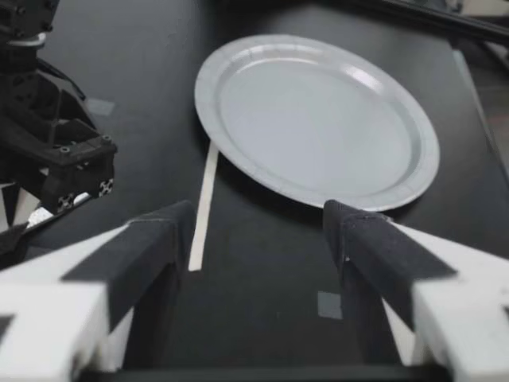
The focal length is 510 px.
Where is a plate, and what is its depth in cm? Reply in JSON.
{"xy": [313, 121], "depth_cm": 52.7}
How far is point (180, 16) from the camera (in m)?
0.60
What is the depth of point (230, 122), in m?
0.49
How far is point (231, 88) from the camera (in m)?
0.53
